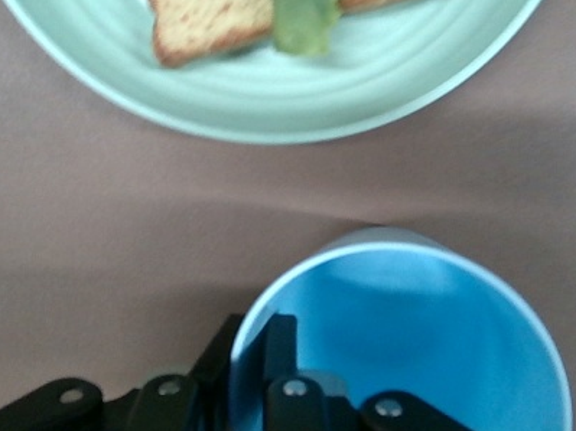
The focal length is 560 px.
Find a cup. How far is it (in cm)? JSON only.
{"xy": [399, 314], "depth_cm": 20.4}
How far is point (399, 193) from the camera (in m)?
0.21
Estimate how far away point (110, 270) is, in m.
0.21
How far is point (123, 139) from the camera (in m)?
0.20
